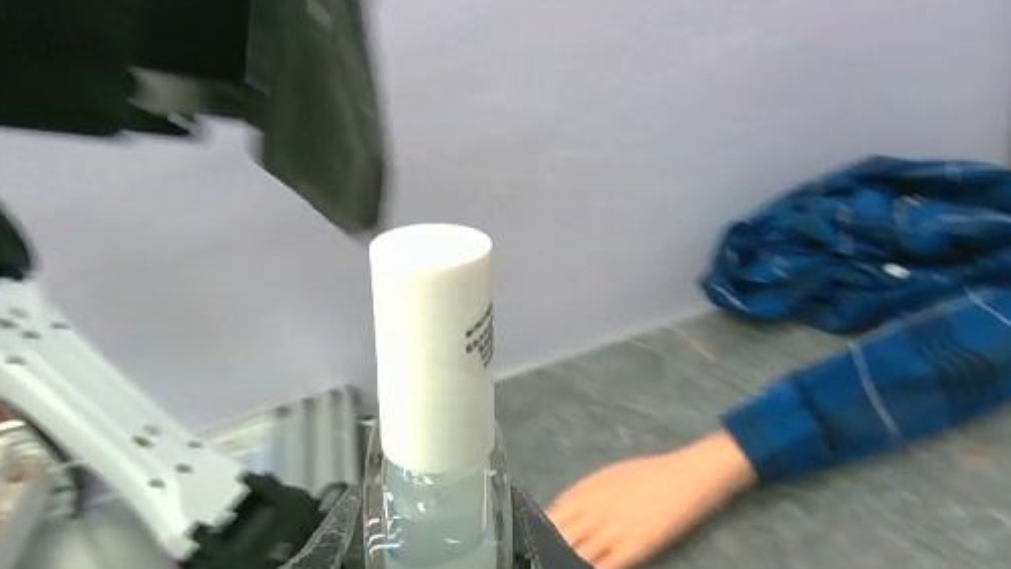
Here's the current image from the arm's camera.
1. How wide must the gripper open to fit around the white cap?
About 0.6 inches.
2. What's the biggest dimension of the white cap?
About 1.3 inches.
3. Of the blue plaid sleeve and the white cap, which has the smaller depth?
The white cap, I think.
4. What's the range from the camera to the small bottle at column 438, row 497?
It's about 4.3 inches away.
